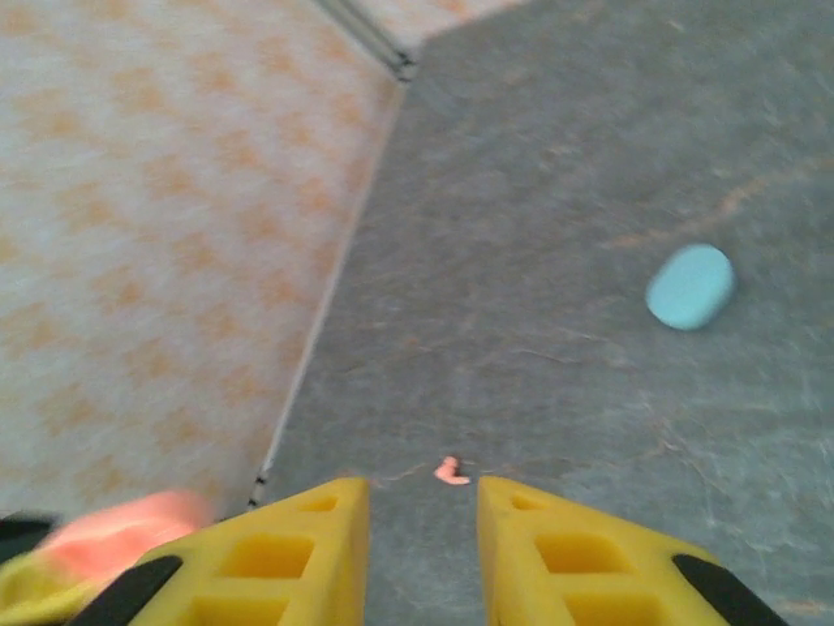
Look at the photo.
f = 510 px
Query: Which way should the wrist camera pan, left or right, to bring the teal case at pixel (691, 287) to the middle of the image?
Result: Right
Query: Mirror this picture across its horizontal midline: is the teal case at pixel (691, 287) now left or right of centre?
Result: Right
